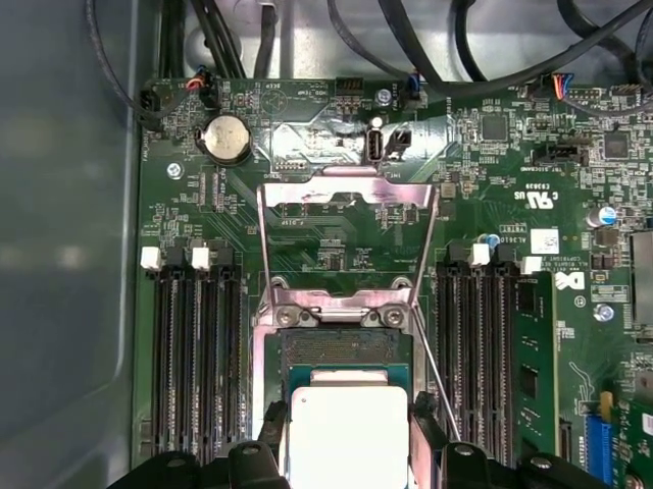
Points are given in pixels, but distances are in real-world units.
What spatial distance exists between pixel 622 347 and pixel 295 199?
0.166 metres

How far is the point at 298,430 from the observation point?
143 mm

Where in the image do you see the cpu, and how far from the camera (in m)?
[347,413], 0.144 m

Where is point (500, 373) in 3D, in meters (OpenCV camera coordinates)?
(0.077, 0.054, 0.177)

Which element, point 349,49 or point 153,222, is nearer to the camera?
point 153,222

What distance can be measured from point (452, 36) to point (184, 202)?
15.7 centimetres

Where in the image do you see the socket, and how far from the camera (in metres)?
(347, 352), 0.152 metres

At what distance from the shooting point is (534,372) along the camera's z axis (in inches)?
6.35

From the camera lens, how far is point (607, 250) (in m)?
0.186

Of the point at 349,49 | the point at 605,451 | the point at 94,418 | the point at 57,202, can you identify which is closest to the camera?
the point at 57,202

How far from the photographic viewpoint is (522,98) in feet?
0.622

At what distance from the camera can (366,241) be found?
18.4 cm

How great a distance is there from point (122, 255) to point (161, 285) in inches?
0.82

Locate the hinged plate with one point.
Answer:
(347,194)

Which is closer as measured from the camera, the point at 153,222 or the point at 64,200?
the point at 64,200

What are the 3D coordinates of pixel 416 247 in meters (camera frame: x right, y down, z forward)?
(0.042, -0.001, 0.184)

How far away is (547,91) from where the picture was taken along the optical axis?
0.178 metres

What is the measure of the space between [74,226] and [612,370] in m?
0.231

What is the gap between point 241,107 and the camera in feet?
0.611

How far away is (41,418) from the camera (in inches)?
4.81
